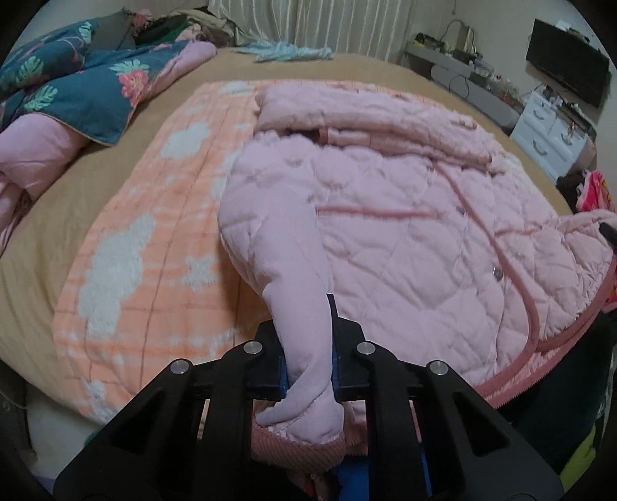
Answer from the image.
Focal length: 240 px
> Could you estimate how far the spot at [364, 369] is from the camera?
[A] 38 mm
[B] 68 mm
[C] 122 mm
B
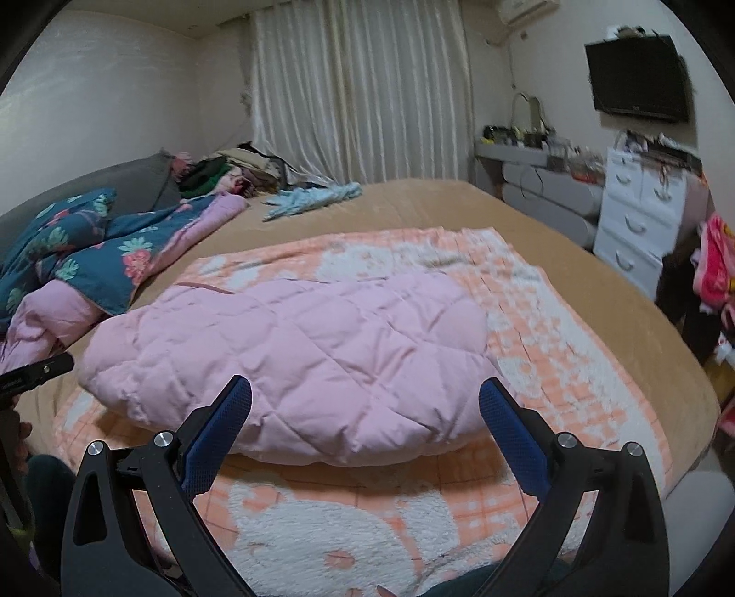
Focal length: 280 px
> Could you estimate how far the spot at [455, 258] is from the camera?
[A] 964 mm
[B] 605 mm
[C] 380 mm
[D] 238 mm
B
